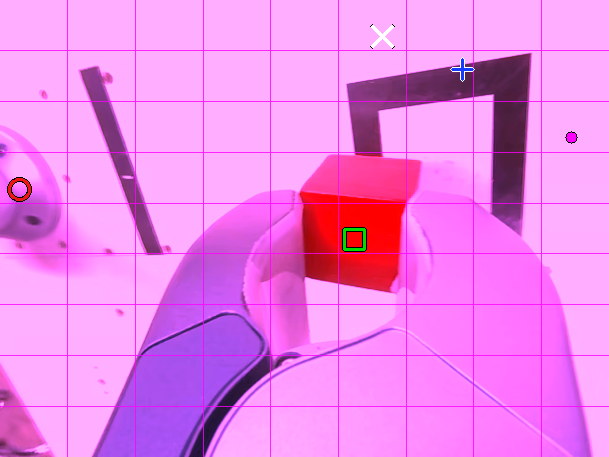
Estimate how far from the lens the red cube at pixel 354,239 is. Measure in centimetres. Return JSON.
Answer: {"estimate_cm": 12.1}
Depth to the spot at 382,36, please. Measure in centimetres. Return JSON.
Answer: {"estimate_cm": 20.7}
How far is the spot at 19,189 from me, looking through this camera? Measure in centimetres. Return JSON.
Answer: {"estimate_cm": 30.5}
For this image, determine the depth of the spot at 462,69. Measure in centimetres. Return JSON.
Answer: {"estimate_cm": 20.2}
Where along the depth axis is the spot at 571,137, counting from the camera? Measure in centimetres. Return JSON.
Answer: {"estimate_cm": 20.0}
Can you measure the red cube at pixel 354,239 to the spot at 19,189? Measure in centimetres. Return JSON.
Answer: {"estimate_cm": 31.4}
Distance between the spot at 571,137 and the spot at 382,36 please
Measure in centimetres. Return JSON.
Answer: {"estimate_cm": 11.7}
